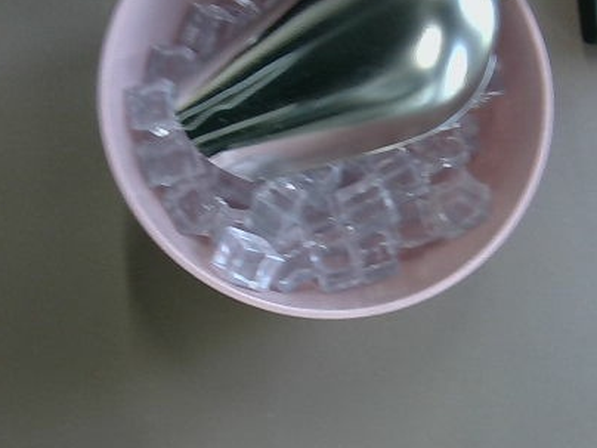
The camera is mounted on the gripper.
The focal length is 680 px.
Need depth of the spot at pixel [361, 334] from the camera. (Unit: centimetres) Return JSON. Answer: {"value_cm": 37.6}
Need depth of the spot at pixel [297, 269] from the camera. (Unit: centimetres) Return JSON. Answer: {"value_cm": 32.4}
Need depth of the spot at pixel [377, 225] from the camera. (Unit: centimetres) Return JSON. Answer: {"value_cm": 33.3}
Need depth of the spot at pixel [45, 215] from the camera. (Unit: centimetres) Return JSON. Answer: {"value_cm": 36.9}
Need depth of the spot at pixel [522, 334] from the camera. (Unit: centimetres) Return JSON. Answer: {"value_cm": 38.5}
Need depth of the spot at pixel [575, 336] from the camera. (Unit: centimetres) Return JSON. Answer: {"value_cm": 38.8}
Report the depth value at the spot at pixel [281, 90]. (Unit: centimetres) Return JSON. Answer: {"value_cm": 29.1}
